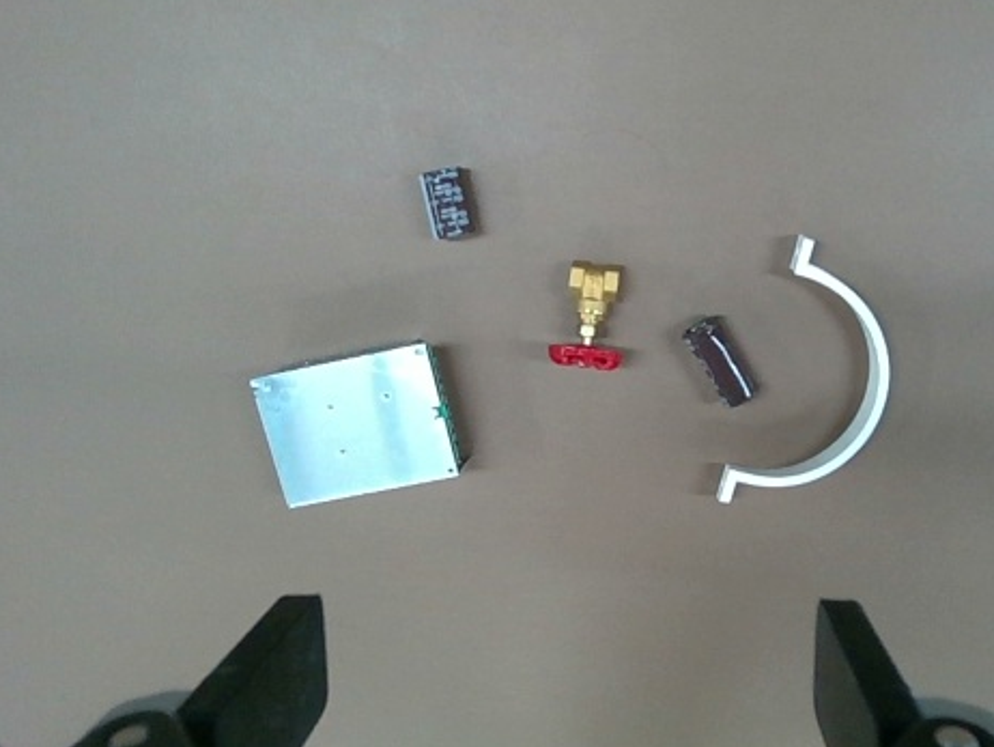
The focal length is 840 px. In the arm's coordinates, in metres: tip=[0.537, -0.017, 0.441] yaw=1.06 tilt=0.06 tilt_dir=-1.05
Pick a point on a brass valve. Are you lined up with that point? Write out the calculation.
Brass valve: pixel (594, 283)
Going straight down, the gripper lands at: (627, 330)
Gap right in the picture: about -0.021 m
Gap up in the picture: about 0.038 m
Picture right, in the arm's axes = (cos(yaw), sin(yaw)) = (cos(1.06), sin(1.06)) = (0.489, 0.872)
Picture up, in the arm's axes = (-sin(yaw), cos(yaw)) = (-0.872, 0.489)
Move = gap right * picture right + gap up * picture up = -0.021 * (0.489, 0.872) + 0.038 * (-0.872, 0.489) = (-0.043, 0.000) m
Target = tip + move = (0.537, -0.017) + (-0.043, 0.000) = (0.494, -0.017) m
Length of the move = sqrt((-0.043)^2 + 0.000^2) = 0.043 m
Lined up (within 0.02 m)? 0.043 >= 0.02, so no
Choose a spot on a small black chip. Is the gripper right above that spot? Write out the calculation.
Small black chip: pixel (446, 186)
Going straight down, the gripper lands at: (627, 330)
Gap right in the picture: about -0.121 m
Gap up in the picture: about 0.105 m
Picture right, in the arm's axes = (cos(yaw), sin(yaw)) = (cos(1.06), sin(1.06)) = (0.489, 0.872)
Picture up, in the arm's axes = (-sin(yaw), cos(yaw)) = (-0.872, 0.489)
Move = gap right * picture right + gap up * picture up = -0.121 * (0.489, 0.872) + 0.105 * (-0.872, 0.489) = (-0.151, -0.054) m
Target = tip + move = (0.537, -0.017) + (-0.151, -0.054) = (0.386, -0.071) m
Length of the move = sqrt((-0.151)^2 + (-0.054)^2) = 0.160 m
Lined up (within 0.02 m)? 0.160 >= 0.02, so no
